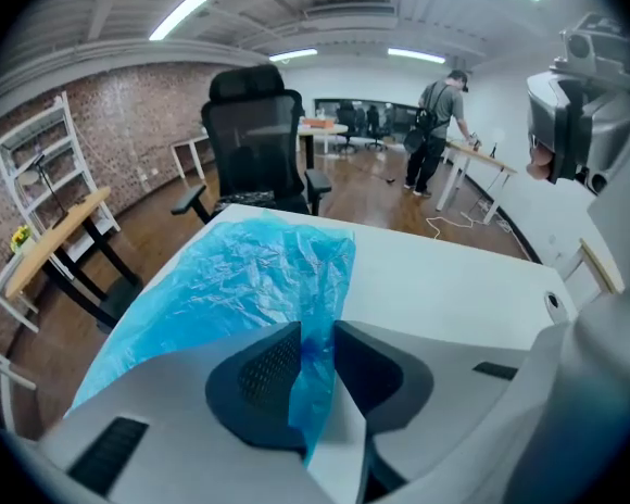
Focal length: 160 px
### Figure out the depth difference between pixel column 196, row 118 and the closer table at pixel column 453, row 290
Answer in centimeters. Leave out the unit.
223

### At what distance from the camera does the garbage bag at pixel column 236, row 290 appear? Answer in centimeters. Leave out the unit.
13

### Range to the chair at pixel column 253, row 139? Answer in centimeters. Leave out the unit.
69

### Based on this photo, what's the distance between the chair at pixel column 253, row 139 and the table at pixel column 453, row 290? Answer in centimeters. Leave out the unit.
93

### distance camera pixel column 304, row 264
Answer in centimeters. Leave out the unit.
14

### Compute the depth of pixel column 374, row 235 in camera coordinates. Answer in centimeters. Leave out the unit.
19

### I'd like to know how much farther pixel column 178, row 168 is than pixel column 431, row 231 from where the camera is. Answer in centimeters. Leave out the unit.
110

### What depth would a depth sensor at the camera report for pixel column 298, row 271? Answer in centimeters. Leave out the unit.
14

